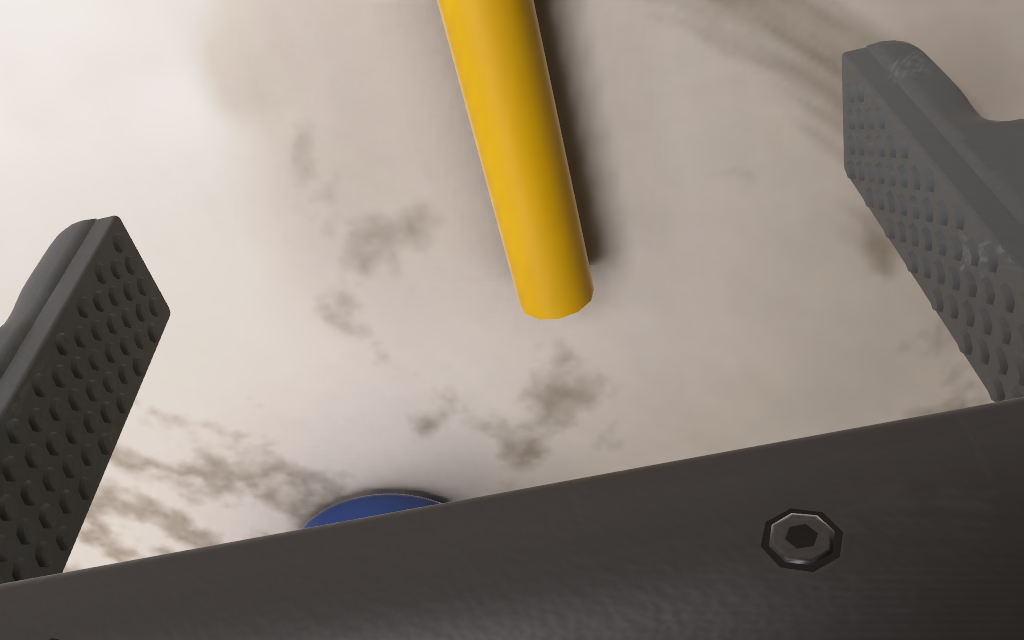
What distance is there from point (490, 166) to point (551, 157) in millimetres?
11

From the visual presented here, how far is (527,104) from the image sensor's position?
17.0 cm

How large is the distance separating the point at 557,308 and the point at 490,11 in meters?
0.062

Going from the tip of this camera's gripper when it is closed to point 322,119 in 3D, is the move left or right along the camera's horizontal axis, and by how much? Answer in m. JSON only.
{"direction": "left", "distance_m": 0.032}

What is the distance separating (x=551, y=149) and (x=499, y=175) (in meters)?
0.011

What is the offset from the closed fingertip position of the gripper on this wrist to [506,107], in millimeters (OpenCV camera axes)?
(4, -17, 18)

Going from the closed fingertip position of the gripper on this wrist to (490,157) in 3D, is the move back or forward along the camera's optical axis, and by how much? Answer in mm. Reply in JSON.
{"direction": "forward", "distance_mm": 27}

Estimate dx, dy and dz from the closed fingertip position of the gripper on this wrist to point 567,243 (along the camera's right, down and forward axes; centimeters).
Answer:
(1.6, 0.5, 3.8)

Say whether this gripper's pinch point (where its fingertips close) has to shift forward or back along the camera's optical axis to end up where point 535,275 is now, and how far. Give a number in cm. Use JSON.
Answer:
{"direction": "forward", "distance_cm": 4.0}

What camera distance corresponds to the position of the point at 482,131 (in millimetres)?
175

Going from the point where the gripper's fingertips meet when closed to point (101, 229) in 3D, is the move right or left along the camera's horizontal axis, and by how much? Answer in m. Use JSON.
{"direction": "left", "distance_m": 0.058}

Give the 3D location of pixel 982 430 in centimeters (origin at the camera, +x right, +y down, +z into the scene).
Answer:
(3.0, 0.7, 6.3)

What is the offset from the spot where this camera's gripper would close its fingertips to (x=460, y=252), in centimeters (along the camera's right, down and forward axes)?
(-0.6, 0.6, 5.5)

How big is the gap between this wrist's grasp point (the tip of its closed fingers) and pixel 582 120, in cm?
4.6

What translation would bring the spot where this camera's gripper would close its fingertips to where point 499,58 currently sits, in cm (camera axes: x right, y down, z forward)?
(0.3, -2.4, 1.3)

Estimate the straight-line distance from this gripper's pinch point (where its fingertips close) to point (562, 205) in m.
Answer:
0.036

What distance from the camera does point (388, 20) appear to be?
0.176m

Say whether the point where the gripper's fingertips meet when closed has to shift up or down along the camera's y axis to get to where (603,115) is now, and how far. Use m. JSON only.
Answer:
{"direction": "up", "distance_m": 0.020}

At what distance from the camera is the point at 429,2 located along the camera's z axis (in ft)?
0.572

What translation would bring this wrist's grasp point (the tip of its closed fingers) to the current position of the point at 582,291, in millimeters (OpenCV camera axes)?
(19, 14, 45)
